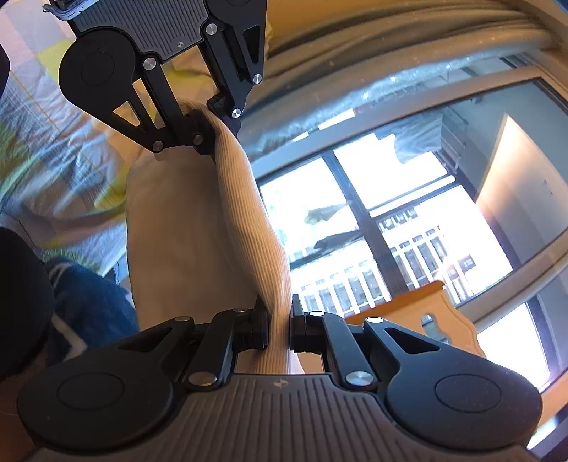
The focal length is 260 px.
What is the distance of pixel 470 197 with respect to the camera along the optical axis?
2.089 meters

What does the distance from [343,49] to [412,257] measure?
1879 mm

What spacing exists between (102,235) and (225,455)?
1.864 ft

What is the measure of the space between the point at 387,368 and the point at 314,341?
3.6 centimetres

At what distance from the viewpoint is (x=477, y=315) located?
0.523 m

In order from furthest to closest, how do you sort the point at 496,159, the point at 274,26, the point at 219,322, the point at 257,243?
the point at 496,159
the point at 274,26
the point at 257,243
the point at 219,322

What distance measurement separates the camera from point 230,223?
0.117 metres

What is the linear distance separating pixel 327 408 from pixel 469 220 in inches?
104.33

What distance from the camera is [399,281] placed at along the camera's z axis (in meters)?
2.034

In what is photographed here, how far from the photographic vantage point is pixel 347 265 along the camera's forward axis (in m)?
2.271

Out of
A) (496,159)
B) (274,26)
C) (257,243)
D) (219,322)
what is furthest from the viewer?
(496,159)

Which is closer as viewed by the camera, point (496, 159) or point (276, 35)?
point (276, 35)

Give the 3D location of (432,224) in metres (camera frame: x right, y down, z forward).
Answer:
(1.378, -0.173, 2.159)

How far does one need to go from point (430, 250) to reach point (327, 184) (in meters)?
1.213

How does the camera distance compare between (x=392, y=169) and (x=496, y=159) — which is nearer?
(x=496, y=159)

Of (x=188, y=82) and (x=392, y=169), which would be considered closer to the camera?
(x=188, y=82)

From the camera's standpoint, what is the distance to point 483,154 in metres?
1.841

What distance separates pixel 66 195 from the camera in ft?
1.286

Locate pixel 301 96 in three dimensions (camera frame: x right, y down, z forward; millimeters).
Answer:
(58, -436, 707)

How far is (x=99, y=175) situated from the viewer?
41.1 centimetres

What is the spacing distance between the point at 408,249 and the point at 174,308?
233.6 cm

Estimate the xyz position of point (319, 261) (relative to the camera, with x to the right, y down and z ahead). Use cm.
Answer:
(33.4, 16.9, 238.4)

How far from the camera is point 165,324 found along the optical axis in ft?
0.279
